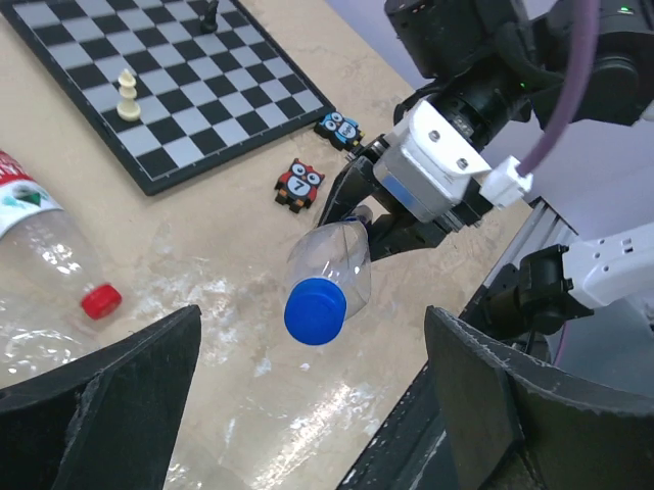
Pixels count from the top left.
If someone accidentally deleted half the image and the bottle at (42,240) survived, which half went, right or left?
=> Right
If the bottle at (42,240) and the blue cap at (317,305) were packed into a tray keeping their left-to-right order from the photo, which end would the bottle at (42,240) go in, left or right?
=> Left
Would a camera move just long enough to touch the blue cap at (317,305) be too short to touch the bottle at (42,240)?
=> Yes
